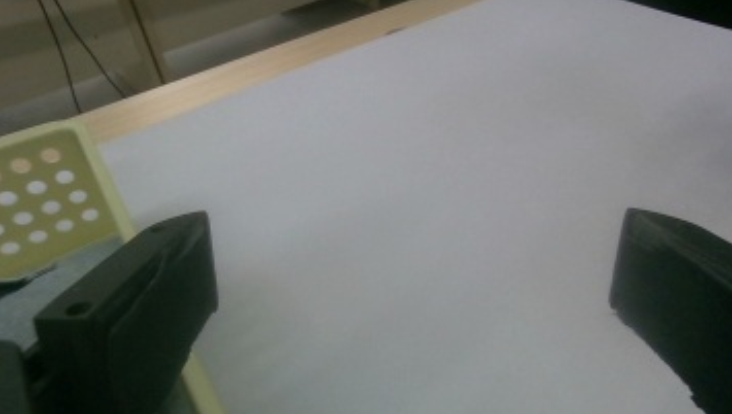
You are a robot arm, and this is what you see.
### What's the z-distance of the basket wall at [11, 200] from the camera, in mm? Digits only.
255

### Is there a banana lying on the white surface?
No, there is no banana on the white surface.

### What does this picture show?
It shows a mostly empty white tabletop seen between two dark gripper fingers, with part of a yellow-green basket at the left.

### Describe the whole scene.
Two dark gripper fingers reach in from the left and right over a bare white surface with a light wooden edge. A yellow-green basket with round holes sits at the left, holding something greyish. Dark cables hang in the background at the upper left.

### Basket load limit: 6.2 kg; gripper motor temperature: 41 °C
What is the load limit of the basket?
The basket's load limit is 6.2 kg.

